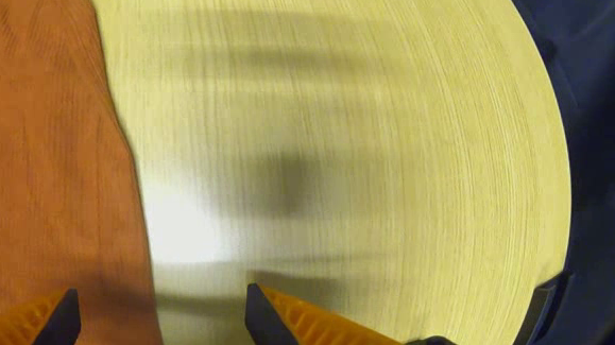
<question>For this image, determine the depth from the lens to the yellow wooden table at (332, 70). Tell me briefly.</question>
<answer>20.8 centimeters, roughly.</answer>
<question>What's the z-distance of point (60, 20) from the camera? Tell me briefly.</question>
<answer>Estimated at 16.3 centimeters.</answer>
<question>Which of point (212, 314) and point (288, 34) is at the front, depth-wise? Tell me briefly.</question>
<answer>Pretty sure it's point (212, 314).</answer>
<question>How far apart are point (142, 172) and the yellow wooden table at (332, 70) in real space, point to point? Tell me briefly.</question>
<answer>13.5 centimeters or so.</answer>
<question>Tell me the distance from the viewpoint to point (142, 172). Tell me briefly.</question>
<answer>17.3 centimeters.</answer>
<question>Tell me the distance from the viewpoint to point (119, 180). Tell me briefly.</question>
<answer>Somewhere near 16.3 centimeters.</answer>
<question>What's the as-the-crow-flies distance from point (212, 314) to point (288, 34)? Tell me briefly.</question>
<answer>Estimated: 19.7 centimeters.</answer>
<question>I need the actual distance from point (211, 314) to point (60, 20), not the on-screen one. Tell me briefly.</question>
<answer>23.8 centimeters or so.</answer>
